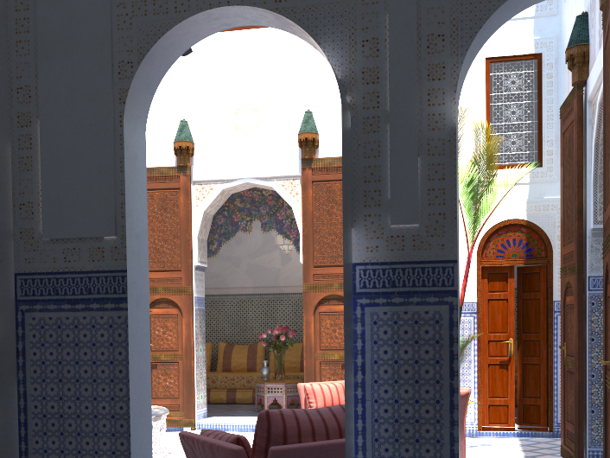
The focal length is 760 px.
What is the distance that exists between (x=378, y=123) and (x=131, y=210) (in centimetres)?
78

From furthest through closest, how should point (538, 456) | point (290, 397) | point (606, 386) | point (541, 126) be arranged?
point (290, 397), point (541, 126), point (538, 456), point (606, 386)

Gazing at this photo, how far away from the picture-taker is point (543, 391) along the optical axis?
646cm

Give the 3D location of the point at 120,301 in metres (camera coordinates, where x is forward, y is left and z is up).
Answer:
(2.41, 0.58, -0.23)

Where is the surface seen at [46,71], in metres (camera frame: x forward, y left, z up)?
(2.55, 0.82, 0.49)

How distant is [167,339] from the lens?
7.20m

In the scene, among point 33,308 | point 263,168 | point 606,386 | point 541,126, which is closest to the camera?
point 33,308

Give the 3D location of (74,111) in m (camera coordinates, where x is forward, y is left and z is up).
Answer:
(2.51, 0.73, 0.37)

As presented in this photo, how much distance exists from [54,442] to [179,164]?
5.12 m

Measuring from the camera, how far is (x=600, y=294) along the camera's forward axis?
4.75 m

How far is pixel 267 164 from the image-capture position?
23.7 ft

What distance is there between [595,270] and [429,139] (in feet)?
9.77

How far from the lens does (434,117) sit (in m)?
2.24

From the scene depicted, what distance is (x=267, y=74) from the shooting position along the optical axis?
734cm

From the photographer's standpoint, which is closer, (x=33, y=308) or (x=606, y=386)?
(x=33, y=308)

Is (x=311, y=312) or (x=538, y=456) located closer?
(x=538, y=456)

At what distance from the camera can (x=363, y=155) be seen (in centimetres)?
228

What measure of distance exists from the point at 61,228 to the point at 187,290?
15.7ft

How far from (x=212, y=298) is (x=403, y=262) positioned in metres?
7.62

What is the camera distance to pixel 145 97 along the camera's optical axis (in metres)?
2.41

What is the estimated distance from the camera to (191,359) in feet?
23.4

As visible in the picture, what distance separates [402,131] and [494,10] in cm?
42

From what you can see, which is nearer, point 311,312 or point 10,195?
point 10,195
